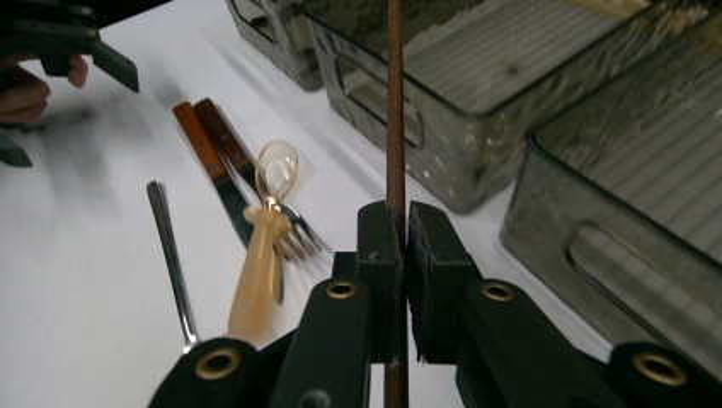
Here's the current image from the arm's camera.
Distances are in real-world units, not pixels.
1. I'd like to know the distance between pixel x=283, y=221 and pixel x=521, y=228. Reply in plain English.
About 13.4 cm.
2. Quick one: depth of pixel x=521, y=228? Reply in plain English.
I'd say 17.6 cm.
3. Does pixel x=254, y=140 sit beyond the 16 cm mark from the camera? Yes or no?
Yes.
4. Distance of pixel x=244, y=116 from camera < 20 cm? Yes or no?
No.
